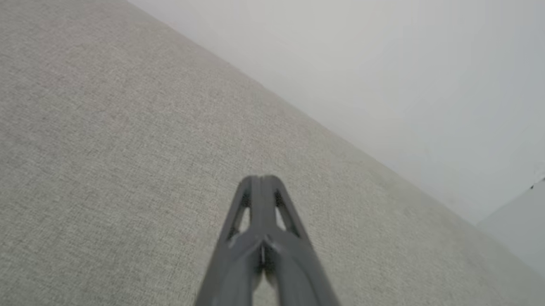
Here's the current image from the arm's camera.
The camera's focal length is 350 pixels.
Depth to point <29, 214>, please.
17.9 centimeters
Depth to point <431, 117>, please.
69.1 centimeters
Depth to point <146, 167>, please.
24.3 centimeters
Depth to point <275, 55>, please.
62.8 centimeters
